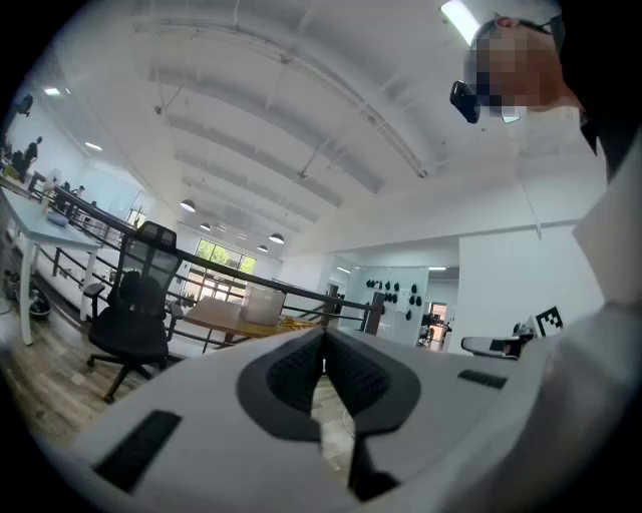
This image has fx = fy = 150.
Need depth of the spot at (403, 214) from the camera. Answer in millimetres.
2550 mm
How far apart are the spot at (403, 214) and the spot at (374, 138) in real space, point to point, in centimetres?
146.3 cm
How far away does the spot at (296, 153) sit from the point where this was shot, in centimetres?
307.0 cm
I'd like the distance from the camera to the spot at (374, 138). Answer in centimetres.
218.2 cm
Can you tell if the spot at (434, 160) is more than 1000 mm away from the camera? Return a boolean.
True
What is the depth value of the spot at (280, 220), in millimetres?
6395 mm
